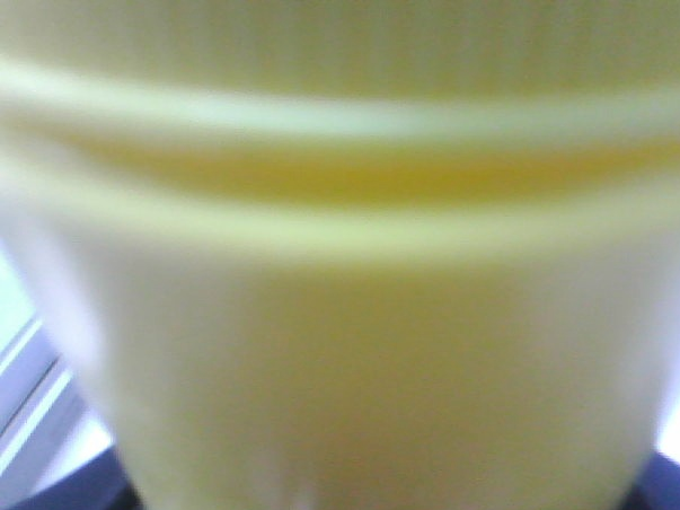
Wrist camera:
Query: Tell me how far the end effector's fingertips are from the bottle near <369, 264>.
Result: Something like 0.043 m.
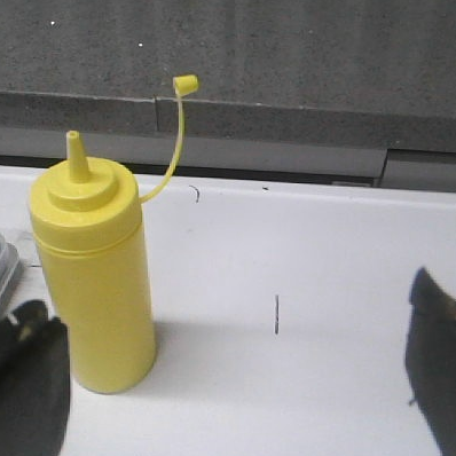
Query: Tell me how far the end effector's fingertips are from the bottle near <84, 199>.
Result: Something like 0.199 m.
